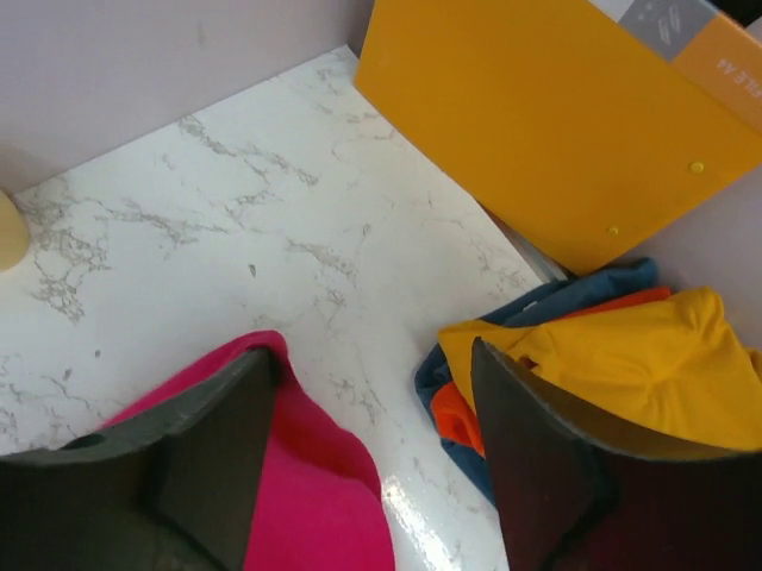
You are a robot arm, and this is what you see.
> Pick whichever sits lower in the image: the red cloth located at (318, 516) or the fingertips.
The red cloth located at (318, 516)
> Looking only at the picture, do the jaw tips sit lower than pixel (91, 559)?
No
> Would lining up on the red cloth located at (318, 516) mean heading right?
No
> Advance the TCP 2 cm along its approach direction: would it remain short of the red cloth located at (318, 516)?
No
